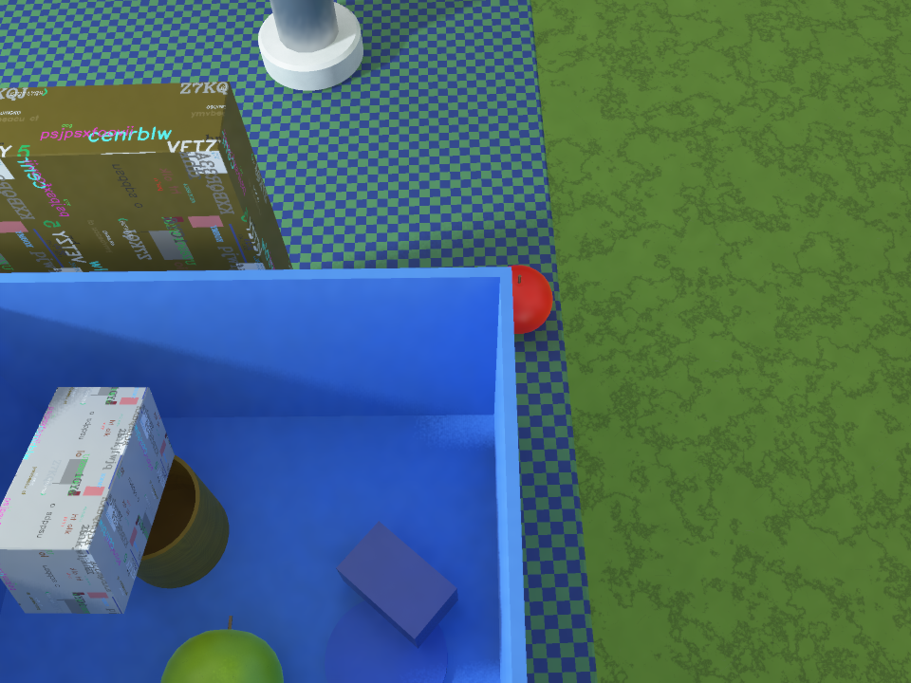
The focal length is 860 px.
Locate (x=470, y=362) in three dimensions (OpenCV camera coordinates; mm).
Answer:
(11, 16, 651)

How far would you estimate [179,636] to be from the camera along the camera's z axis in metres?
0.655

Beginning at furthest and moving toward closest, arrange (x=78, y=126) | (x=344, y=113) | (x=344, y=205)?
(x=344, y=113) → (x=344, y=205) → (x=78, y=126)

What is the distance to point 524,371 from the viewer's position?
75.9 cm

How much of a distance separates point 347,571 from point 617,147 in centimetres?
130.6

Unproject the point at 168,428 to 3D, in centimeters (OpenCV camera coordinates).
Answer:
(-24.6, 7.4, 73.7)

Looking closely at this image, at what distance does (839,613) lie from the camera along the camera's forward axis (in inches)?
51.04

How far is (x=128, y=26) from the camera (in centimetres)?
98.0

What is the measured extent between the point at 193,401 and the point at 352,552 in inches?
7.56

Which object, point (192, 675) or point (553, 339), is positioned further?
point (553, 339)

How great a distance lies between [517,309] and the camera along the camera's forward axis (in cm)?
73.3

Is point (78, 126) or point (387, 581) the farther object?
point (387, 581)

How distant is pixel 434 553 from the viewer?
681 millimetres

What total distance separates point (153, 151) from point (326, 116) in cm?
43.7

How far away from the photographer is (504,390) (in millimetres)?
508

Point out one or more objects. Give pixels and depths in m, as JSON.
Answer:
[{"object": "box", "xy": [84, 501], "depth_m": 0.517}]

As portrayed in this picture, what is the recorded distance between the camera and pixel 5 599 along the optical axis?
0.671m

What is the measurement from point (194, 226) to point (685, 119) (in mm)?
1426
